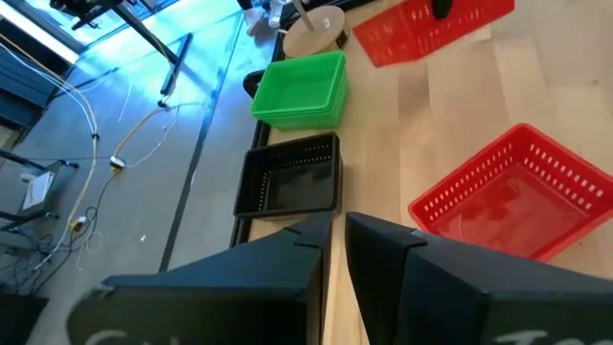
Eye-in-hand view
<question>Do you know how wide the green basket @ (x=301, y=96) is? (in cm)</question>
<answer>16.0 centimeters</answer>
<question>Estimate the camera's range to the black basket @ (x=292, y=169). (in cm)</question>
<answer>51.0 centimeters</answer>
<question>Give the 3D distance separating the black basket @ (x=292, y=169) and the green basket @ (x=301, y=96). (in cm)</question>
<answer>14.7 centimeters</answer>
